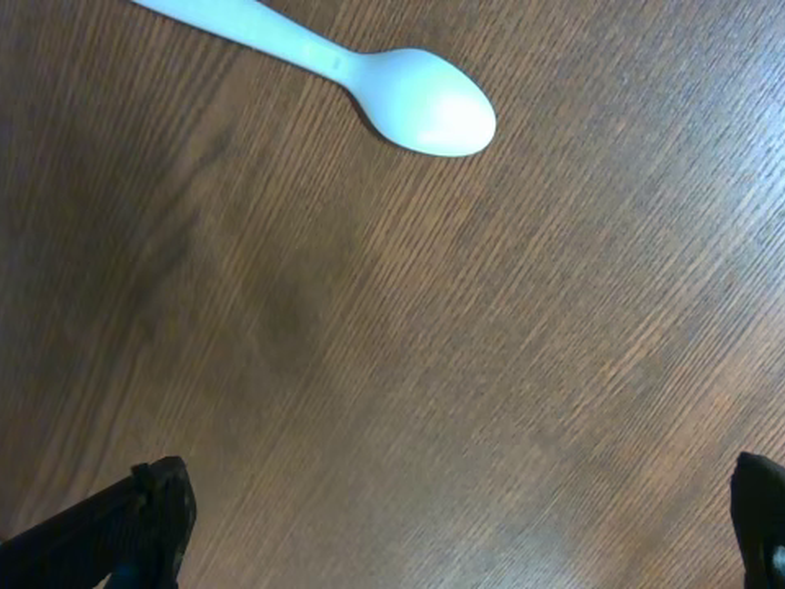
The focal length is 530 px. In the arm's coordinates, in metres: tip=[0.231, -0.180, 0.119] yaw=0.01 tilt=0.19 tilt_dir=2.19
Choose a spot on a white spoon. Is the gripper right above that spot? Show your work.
White spoon: at (426, 105)
Where the gripper would land: (484, 294)
Gap right in the picture ≈ -0.021 m
Gap up in the picture ≈ 0.072 m
Picture right, in the arm's axes = (cos(yaw), sin(yaw)) = (cos(0.01), sin(0.01)) = (1.000, 0.010)
Picture up, in the arm's axes = (-sin(yaw), cos(yaw)) = (-0.010, 1.000)
Move = gap right × picture right + gap up × picture up = -0.021 × (1.000, 0.010) + 0.072 × (-0.010, 1.000) = (-0.022, 0.072) m
New position = tip + move = (0.231, -0.180) + (-0.022, 0.072) = (0.209, -0.108) m
Distance to move = √((-0.022)² + 0.072²) = 0.075 m
Lined up (within 0.02 m)? 0.075 ≥ 0.02, so no
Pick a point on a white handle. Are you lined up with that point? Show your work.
White handle: at (262, 38)
Where the gripper would land: (484, 294)
Gap right in the picture ≈ -0.083 m
Gap up in the picture ≈ 0.097 m
Picture right, in the arm's axes = (cos(yaw), sin(yaw)) = (cos(0.01), sin(0.01)) = (1.000, 0.010)
Picture up, in the arm's axes = (-sin(yaw), cos(yaw)) = (-0.010, 1.000)
Move = gap right × picture right + gap up × picture up = -0.083 × (1.000, 0.010) + 0.097 × (-0.010, 1.000) = (-0.084, 0.096) m
New position = tip + move = (0.231, -0.180) + (-0.084, 0.096) = (0.147, -0.084) m
Distance to move = √((-0.084)² + 0.096²) = 0.128 m
Lined up (within 0.02 m)? 0.128 ≥ 0.02, so no
